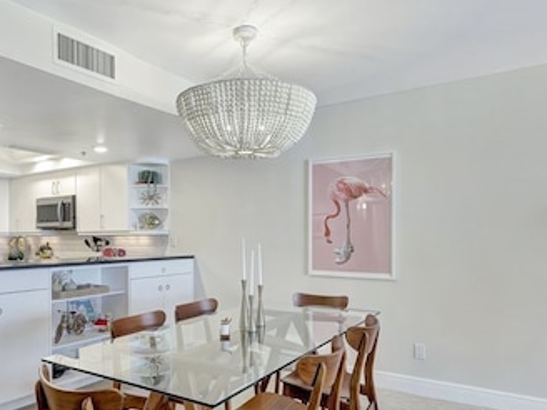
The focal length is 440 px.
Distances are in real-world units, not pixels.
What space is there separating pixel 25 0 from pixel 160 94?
103 cm

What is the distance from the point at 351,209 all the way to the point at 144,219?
2.42 meters

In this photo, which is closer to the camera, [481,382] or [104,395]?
[104,395]

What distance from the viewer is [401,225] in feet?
12.1

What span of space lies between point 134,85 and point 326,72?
55.2 inches

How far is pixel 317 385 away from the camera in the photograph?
1.54 meters

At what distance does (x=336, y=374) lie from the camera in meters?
1.75

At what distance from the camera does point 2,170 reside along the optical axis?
18.1ft

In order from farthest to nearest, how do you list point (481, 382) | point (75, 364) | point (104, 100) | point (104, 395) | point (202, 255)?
point (202, 255) → point (481, 382) → point (104, 100) → point (75, 364) → point (104, 395)

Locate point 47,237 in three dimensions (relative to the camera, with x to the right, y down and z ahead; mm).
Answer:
(-3259, 472, 5828)

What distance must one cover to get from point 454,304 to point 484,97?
1518 millimetres

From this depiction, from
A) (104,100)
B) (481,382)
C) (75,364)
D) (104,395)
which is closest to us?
(104,395)

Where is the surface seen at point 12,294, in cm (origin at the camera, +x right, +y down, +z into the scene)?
(-188, 64, 283)

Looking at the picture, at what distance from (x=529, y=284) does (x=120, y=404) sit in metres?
3.04

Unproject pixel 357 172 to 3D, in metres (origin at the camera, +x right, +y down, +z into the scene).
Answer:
(0.66, -0.24, 3.84)

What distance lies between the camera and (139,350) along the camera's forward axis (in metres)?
1.99

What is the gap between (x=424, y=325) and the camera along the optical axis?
353 centimetres

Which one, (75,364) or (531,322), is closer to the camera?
(75,364)

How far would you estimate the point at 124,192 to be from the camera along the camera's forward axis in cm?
484

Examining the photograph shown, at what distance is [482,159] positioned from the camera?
3.49m

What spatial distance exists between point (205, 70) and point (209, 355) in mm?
2060

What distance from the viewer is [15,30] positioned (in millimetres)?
2155

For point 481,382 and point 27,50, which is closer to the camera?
point 27,50
